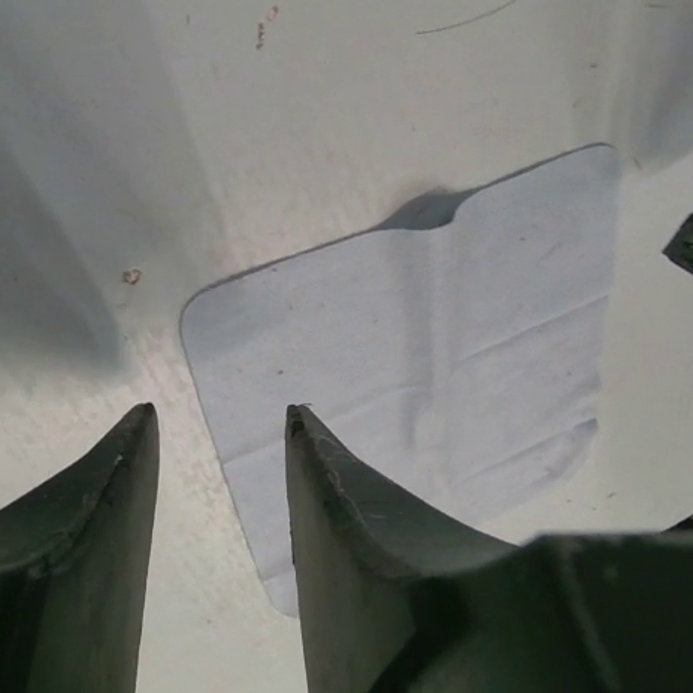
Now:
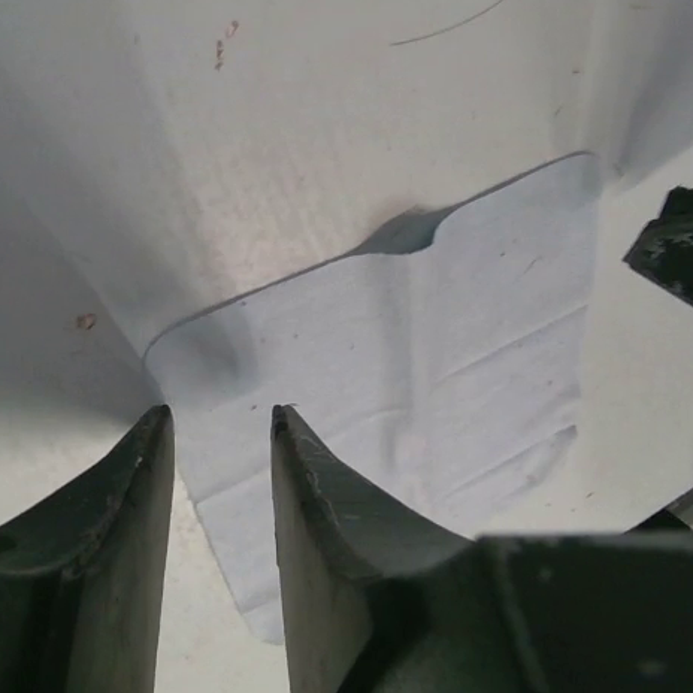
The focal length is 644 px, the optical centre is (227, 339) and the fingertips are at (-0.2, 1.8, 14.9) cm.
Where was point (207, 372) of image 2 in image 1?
[238, 334]
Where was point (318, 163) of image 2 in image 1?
[347, 141]
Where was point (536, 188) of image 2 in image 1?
[556, 176]
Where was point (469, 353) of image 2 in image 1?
[490, 335]
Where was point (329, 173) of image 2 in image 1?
[357, 151]
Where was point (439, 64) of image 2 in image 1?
[462, 54]
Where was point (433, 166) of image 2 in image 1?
[456, 149]
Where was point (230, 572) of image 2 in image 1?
[253, 537]
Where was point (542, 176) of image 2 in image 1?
[562, 165]
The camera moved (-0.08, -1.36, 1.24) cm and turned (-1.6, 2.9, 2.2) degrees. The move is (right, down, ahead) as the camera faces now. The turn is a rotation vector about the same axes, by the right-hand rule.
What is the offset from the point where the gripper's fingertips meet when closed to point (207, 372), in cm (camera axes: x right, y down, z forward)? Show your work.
Match in image 1: (238, 334)
Lens distortion: small
Without the rotation = (238, 334) rotated by (1.6, -2.9, -2.2) degrees = (205, 316)
Parallax in y = 316 - 372 = -56 px
Pixels from centre = 316 - 339 = -23 px
Depth = (focal length * move down - pixels from centre * move ahead) / parallax = (644 * (-1.36) - (-23) * 1.24) / (-56) = (-875.84 - (-28.52)) / (-56) = -847.32 / (-56) = 15.1 cm
Right of the camera = (x - centre x) * depth / focal length = (207 - 227) * 15.1 / 644 = -0.5 cm
Down from the camera = (y - centre y) * depth / focal length = (372 - 339) * 15.1 / 644 = 0.8 cm
From the fingertips = (right, down, depth) - fingertips = (-0.5, 0.8, 15.1) - (-0.2, 1.8, 14.9) = (-0.3, -1.0, 0.2) cm
Between the fingers? maybe
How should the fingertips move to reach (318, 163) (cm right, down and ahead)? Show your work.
Match in image 1: (347, 141)
Lens distortion: small
Without the rotation = (347, 141) rotated by (1.6, -2.9, -2.2) degrees = (306, 119)
Parallax in y = 119 - 163 = -44 px
Pixels from centre = 119 - 339 = -220 px
Depth = (focal length * move down - pixels from centre * move ahead) / parallax = (644 * (-1.36) - (-220) * 1.24) / (-44) = (-875.84 - (-272.8)) / (-44) = -603.04 / (-44) = 13.7 cm
Right of the camera = (x - centre x) * depth / focal length = (318 - 227) * 13.7 / 644 = 1.9 cm
Down from the camera = (y - centre y) * depth / focal length = (163 - 339) * 13.7 / 644 = -3.7 cm
From the fingertips = (right, down, depth) - fingertips = (1.9, -3.7, 13.7) - (-0.2, 1.8, 14.9) = (2.1, -5.5, -1.2) cm
Between the fingers? no
